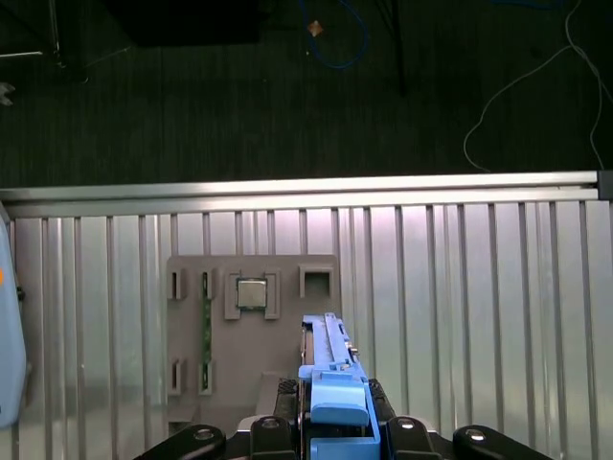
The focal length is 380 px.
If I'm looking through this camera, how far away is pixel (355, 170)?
130.9 centimetres
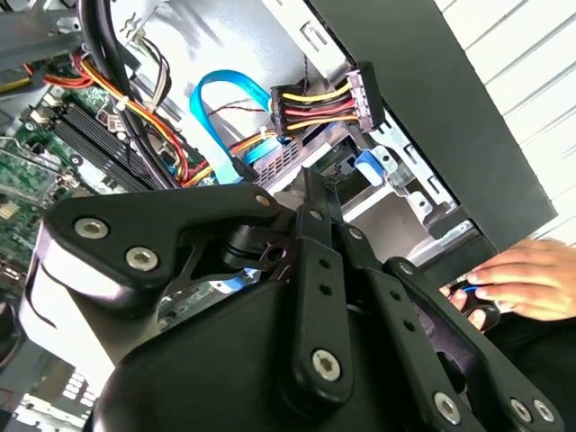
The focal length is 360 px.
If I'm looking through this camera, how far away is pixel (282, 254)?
11.0 centimetres
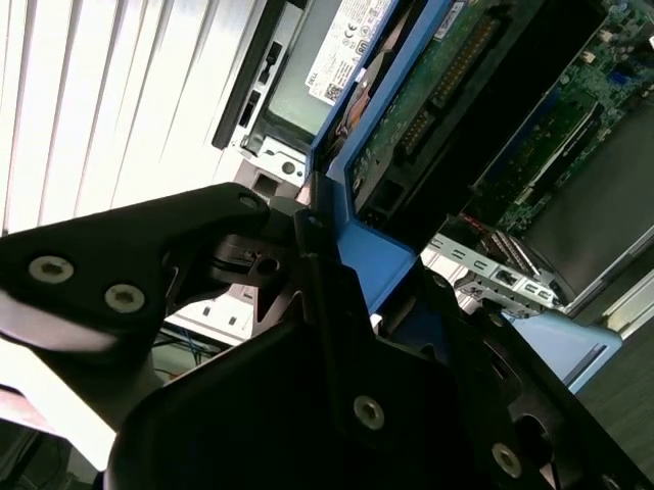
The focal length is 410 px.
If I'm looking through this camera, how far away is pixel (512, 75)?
10.3 centimetres
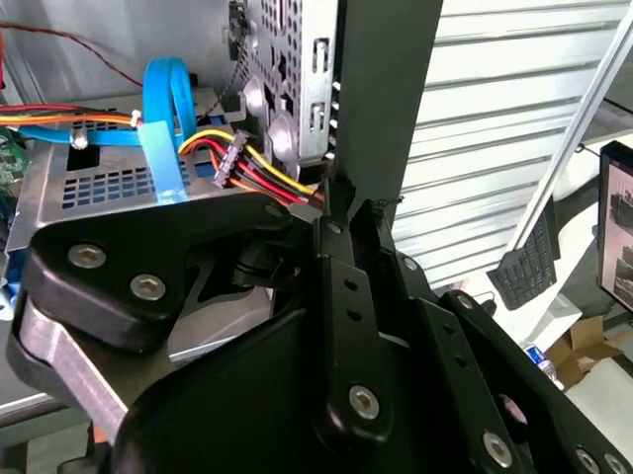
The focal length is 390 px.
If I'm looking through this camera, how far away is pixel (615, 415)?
286.1 centimetres
